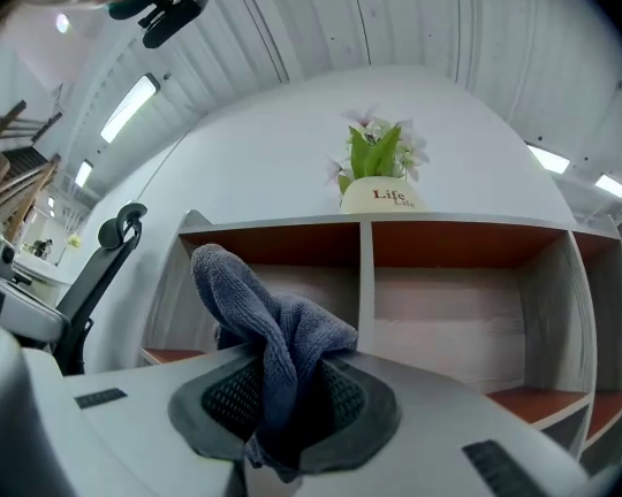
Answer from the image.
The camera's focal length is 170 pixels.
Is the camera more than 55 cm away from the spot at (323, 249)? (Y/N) N
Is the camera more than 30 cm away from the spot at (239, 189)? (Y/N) Y
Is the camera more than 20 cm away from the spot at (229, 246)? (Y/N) Y
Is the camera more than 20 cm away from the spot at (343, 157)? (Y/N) Y
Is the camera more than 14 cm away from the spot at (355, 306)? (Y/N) Y
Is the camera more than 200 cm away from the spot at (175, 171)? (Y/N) N
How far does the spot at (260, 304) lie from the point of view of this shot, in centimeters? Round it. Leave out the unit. 8
